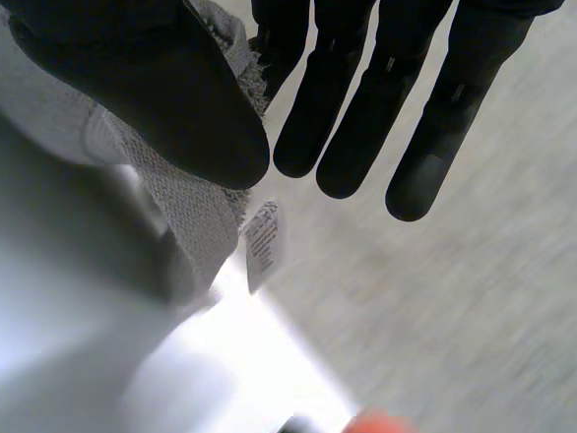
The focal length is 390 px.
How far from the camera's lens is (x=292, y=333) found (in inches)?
21.97

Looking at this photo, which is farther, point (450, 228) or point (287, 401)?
point (450, 228)

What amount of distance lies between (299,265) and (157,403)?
321 mm

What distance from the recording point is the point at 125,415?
237 millimetres

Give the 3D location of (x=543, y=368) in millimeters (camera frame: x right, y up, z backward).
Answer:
(323, -193, -490)

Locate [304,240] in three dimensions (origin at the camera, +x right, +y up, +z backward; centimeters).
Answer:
(2.3, -3.4, -55.9)

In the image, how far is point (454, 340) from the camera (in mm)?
514

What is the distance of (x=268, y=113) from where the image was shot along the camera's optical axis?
1.866 ft

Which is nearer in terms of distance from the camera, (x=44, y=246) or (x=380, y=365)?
(x=44, y=246)

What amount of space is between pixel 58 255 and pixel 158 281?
0.325ft

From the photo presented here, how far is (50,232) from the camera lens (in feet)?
0.965

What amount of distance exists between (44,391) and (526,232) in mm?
525

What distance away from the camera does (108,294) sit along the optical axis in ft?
0.986

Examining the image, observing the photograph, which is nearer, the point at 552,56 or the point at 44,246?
the point at 44,246

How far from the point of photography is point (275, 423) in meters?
0.358

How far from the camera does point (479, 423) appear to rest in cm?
50.8

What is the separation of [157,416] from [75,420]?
0.058m
